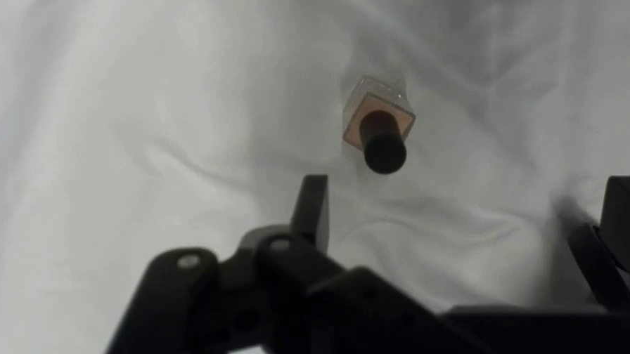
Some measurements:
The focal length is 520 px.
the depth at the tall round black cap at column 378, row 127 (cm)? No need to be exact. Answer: 22 centimetres
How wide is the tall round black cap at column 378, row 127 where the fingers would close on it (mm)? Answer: 16 millimetres
